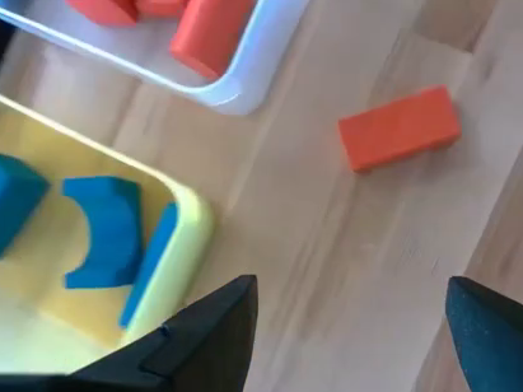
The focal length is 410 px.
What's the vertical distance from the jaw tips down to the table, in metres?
around 0.121 m

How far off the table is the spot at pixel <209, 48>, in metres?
around 0.042 m

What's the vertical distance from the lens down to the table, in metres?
around 0.232 m

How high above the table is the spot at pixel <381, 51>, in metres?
around 0.000 m

